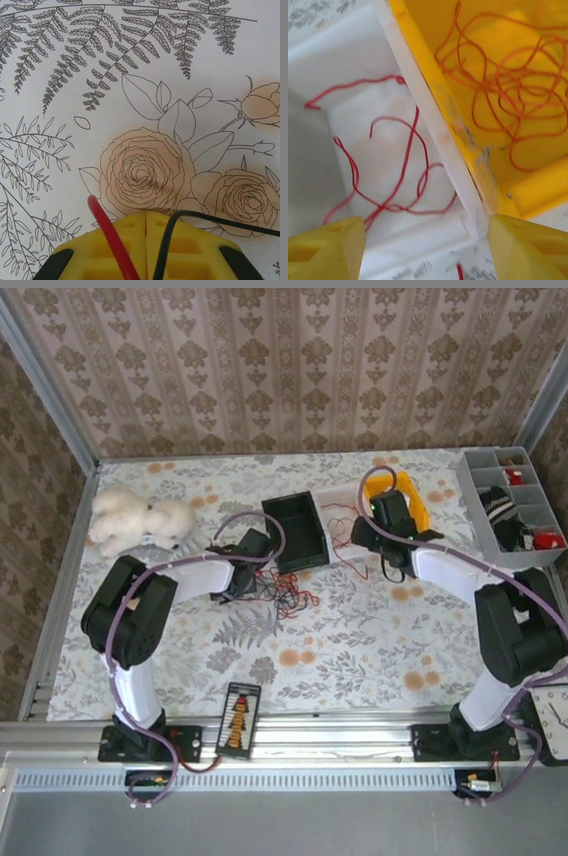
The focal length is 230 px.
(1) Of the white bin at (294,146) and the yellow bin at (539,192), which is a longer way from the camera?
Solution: the white bin
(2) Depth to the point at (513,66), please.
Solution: 20.0 cm
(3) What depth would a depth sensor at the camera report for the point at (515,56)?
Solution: 20.2 cm
